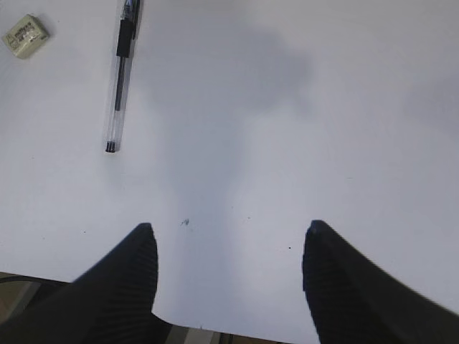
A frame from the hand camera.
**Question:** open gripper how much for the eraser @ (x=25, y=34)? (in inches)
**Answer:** 1.4

